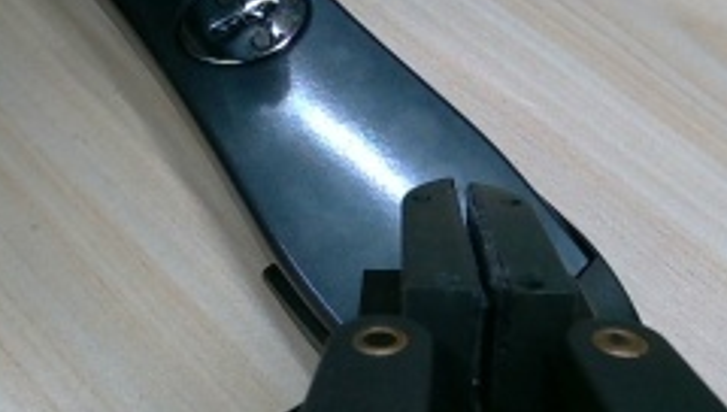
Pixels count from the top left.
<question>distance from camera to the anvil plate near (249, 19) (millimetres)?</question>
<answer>Roughly 137 millimetres.</answer>
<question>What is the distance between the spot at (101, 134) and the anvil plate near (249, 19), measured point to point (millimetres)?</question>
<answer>Roughly 40 millimetres.</answer>
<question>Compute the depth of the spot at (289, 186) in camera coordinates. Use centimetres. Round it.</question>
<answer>Roughly 12 centimetres.</answer>
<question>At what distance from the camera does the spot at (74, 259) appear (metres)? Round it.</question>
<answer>Roughly 0.13 metres.</answer>
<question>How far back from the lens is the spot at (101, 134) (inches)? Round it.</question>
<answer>Roughly 6 inches.</answer>
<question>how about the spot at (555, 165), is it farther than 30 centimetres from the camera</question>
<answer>No.</answer>
